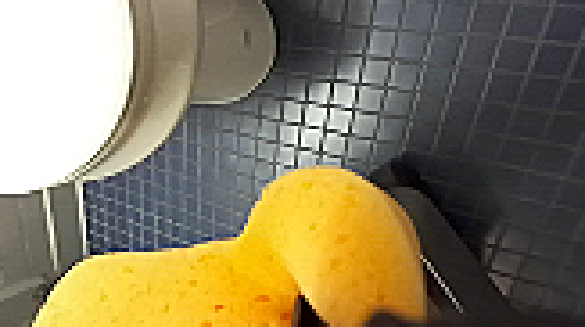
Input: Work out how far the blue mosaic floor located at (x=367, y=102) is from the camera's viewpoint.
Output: 63 cm
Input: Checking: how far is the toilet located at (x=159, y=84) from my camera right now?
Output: 29 cm
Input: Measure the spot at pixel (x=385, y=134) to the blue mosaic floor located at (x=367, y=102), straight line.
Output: 7 cm
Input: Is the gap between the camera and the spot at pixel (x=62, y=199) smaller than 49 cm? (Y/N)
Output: N
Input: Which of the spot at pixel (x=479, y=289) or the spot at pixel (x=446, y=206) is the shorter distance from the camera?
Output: The spot at pixel (x=479, y=289)
